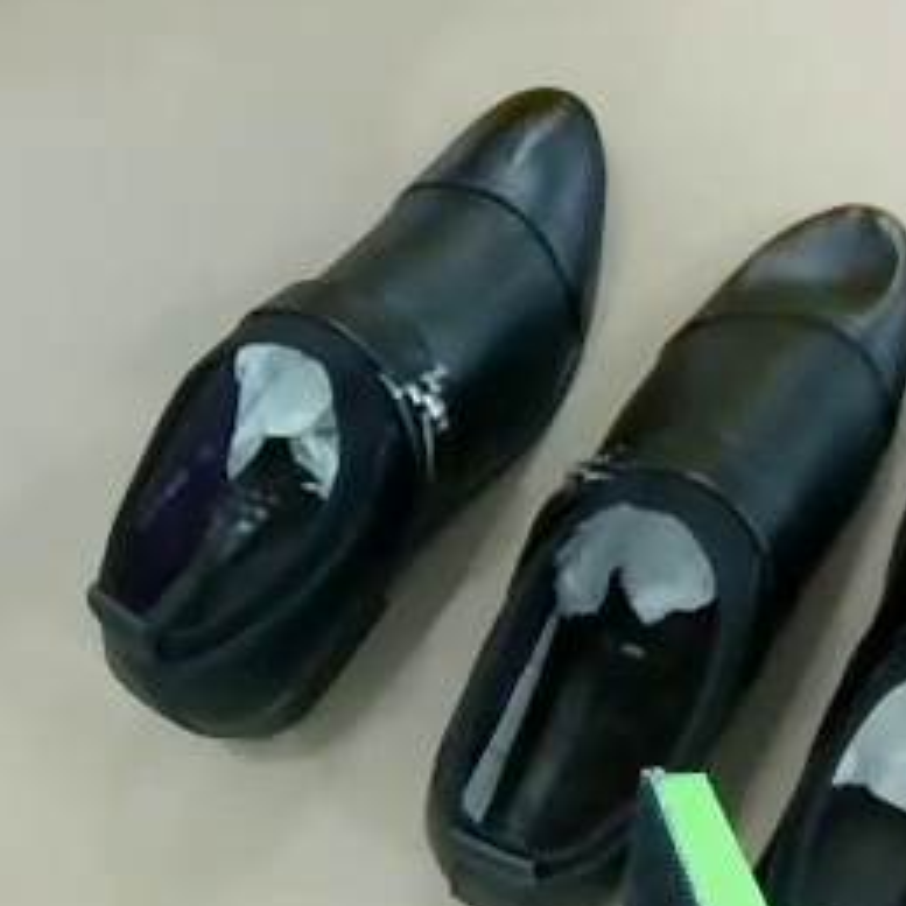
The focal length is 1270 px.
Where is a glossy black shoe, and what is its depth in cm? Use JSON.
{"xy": [659, 582], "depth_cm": 38.0}
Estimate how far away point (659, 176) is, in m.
0.475
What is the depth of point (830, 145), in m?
0.456
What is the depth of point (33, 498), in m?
0.510
